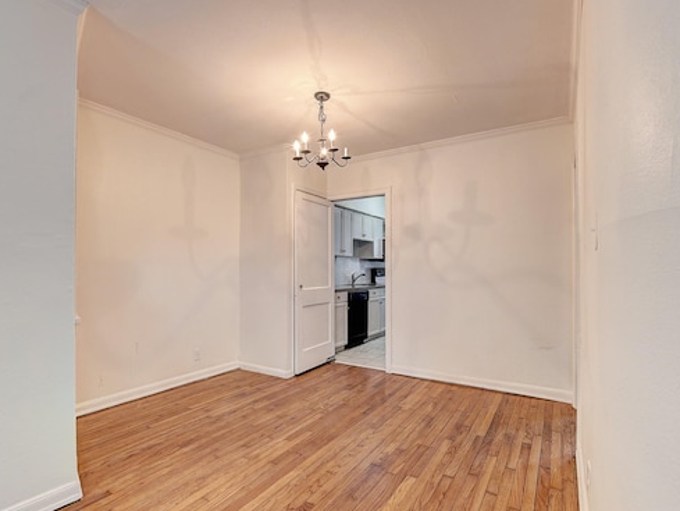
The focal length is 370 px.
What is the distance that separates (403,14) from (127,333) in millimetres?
3292

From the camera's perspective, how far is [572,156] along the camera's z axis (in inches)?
131

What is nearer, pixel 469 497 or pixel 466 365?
pixel 469 497

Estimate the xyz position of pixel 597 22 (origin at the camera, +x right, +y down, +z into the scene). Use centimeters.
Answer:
(86, -77, 127)

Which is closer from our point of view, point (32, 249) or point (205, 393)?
point (32, 249)

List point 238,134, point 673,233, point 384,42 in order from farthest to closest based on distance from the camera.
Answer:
1. point 238,134
2. point 384,42
3. point 673,233

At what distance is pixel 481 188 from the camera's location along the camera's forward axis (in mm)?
3744

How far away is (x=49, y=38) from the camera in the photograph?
1.92 m

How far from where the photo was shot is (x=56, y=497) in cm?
180

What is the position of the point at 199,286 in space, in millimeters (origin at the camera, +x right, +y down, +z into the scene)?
(-1524, 340, 3973)

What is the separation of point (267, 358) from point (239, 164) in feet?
7.63

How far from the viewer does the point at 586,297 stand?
1.91 metres

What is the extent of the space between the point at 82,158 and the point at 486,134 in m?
3.66

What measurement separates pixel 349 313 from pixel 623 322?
482 centimetres

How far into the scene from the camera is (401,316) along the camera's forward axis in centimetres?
413

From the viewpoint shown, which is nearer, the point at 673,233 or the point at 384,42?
the point at 673,233

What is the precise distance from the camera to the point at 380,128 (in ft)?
11.9

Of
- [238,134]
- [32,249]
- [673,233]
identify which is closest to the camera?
[673,233]

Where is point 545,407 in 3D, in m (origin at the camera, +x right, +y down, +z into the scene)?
(1.78, 1.32, 3.13)

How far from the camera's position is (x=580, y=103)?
7.24 ft

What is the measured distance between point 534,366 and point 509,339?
32cm

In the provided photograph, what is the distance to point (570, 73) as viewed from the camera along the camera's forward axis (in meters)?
2.63

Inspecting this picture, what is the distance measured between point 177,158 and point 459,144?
2.91m
